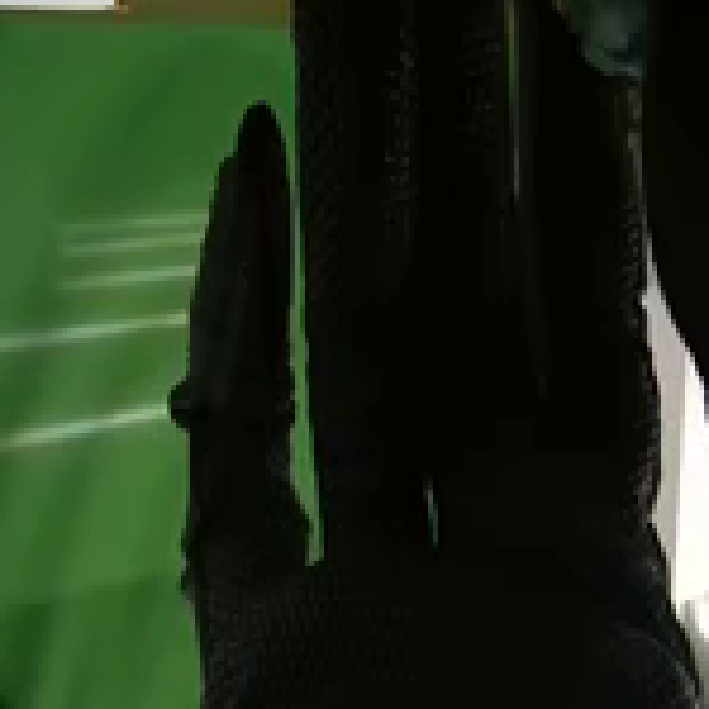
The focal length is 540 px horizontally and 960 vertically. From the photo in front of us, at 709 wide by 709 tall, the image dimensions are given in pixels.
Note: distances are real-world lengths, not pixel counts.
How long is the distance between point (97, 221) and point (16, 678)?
62.9 cm

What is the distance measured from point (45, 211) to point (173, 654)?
63.4 cm

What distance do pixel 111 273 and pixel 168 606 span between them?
45.8 cm

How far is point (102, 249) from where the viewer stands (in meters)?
1.22

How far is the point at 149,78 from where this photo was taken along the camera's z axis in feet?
3.94

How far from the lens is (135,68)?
46.91 inches

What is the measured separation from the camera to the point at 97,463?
128.0 centimetres

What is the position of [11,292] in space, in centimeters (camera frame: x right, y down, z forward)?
(-69.6, -7.5, 119.3)

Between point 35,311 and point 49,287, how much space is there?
3.9 centimetres

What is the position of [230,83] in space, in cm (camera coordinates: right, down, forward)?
(-27.6, -34.7, 124.1)

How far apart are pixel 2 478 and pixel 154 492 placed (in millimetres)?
294

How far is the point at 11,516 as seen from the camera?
1.27 metres

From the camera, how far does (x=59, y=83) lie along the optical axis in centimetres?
116.1

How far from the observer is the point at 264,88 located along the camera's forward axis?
1.25 metres

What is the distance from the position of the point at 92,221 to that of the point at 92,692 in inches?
24.81

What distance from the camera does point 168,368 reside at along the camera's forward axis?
4.217ft

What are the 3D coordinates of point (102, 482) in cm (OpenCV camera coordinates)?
(-55.5, 15.8, 128.8)

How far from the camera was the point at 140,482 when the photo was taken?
1.30 metres
